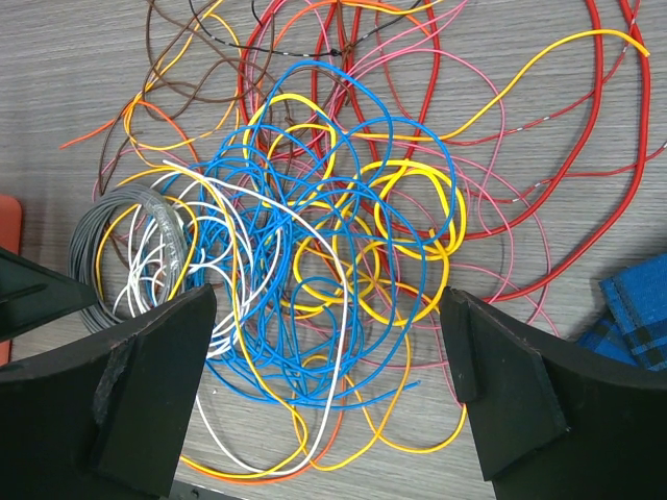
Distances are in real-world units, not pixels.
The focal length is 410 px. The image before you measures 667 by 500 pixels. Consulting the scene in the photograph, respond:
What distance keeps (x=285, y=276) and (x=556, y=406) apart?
7.78 inches

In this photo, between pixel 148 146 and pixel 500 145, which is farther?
pixel 148 146

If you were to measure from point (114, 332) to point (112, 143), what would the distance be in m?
0.28

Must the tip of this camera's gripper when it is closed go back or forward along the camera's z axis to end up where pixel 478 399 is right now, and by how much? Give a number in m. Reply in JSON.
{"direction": "back", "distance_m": 0.032}

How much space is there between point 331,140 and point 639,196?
0.17 m

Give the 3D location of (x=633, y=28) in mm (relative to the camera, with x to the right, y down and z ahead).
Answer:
(158, -117, 215)

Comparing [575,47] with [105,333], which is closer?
[105,333]

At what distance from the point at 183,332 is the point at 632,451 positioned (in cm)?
10.8

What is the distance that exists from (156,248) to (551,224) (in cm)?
26.0

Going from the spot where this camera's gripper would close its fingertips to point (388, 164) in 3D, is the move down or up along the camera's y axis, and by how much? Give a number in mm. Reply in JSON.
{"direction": "up", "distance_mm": 66}

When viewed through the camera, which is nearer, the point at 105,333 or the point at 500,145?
the point at 105,333

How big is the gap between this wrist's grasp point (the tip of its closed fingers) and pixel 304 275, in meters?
0.12

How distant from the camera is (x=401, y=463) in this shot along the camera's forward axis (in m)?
0.25

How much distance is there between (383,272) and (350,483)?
13.6 centimetres

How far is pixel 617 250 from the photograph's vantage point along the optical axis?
0.709 ft

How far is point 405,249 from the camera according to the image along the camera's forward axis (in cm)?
24.0

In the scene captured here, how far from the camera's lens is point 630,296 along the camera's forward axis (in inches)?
7.81

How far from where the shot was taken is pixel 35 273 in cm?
26.9

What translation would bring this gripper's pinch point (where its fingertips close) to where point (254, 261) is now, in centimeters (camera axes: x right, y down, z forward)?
(-4.6, -1.0, 10.1)

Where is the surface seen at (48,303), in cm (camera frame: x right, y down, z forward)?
(-19.4, 3.7, 27.3)

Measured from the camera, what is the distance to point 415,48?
0.825 ft

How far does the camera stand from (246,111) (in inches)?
11.25

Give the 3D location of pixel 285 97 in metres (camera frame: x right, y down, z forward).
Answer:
(-0.030, -0.092, 0.245)

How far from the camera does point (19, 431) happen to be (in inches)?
2.34

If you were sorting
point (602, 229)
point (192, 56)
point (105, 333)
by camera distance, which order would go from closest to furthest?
1. point (105, 333)
2. point (602, 229)
3. point (192, 56)

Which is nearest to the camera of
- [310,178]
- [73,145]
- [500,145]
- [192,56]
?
[500,145]

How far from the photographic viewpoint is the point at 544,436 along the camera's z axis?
0.263 feet
